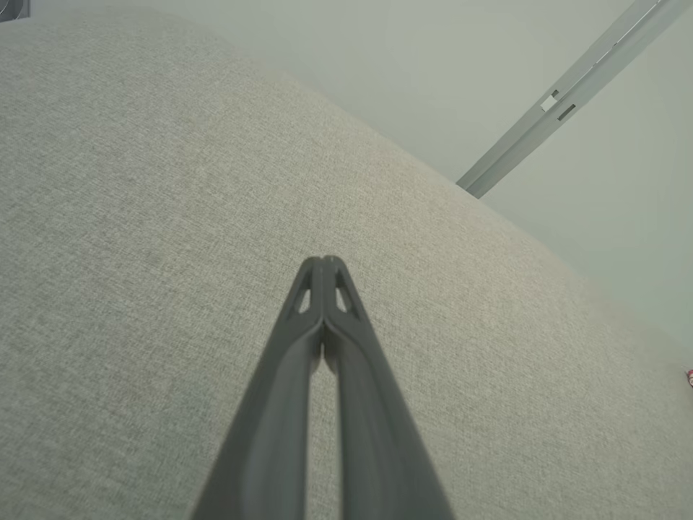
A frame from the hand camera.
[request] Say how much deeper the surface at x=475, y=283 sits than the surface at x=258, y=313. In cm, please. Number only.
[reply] 12.5
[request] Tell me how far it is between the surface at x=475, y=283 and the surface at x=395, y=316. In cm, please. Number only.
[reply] 10.8
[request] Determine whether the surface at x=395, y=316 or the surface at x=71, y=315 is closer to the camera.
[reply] surface at x=71, y=315
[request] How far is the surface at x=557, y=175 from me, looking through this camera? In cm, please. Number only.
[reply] 76.8
